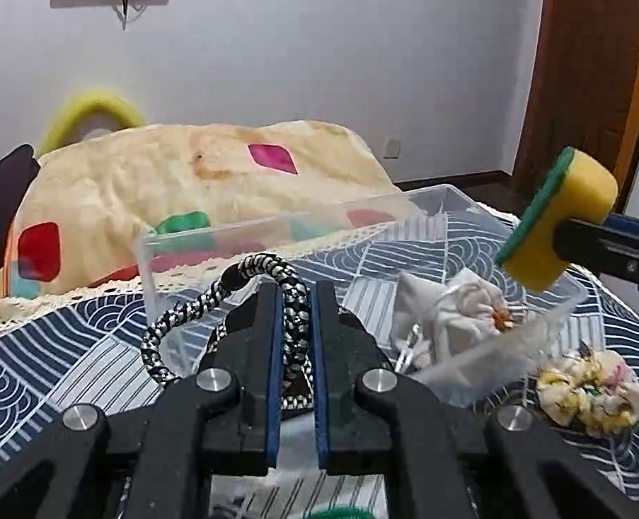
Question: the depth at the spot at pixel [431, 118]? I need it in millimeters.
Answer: 1989mm

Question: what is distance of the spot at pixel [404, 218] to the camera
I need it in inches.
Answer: 14.1in

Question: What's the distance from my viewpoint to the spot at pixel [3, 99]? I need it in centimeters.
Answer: 111.9cm

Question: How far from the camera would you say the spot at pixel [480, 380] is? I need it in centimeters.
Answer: 23.5cm

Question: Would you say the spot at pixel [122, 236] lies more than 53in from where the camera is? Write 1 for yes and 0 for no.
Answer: 0

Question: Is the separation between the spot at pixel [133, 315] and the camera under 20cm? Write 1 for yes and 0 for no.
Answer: 0

